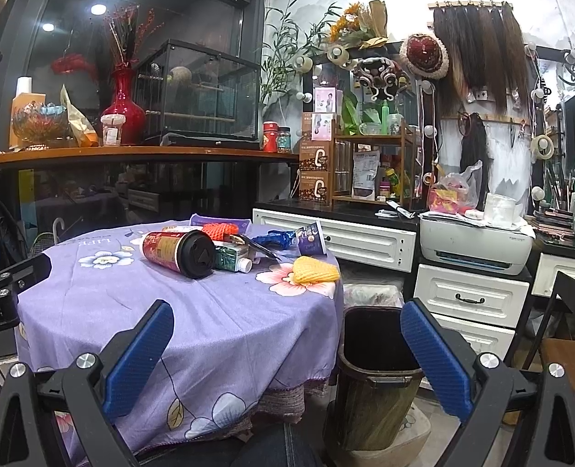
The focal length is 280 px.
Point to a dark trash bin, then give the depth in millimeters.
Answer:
(376, 376), 472 millimeters

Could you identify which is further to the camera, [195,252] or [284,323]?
[195,252]

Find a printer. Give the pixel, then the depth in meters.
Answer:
(477, 243), 0.750 meters

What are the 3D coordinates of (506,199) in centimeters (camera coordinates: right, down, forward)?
(69.4, -9.8, 68.9)

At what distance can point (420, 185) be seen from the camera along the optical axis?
1174mm

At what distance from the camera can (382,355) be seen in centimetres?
75.9

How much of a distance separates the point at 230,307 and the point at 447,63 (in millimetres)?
1283

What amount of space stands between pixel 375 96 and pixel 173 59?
98.3 cm

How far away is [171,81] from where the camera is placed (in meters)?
1.082

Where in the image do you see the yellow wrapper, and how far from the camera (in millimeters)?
[314, 271], 512 millimeters

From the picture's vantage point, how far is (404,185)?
1084 millimetres

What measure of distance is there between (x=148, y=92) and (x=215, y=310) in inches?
52.92

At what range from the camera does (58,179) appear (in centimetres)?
137.1

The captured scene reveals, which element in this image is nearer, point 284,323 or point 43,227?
point 284,323

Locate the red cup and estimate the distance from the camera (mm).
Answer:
(179, 252), 465 mm

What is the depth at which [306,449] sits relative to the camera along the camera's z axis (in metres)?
0.321

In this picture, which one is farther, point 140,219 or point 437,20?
point 140,219

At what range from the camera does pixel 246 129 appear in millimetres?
1537

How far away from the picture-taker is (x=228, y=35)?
5.385 ft

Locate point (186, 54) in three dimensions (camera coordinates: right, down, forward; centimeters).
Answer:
(-48.9, -85.7, 109.4)

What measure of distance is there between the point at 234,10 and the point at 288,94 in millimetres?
890
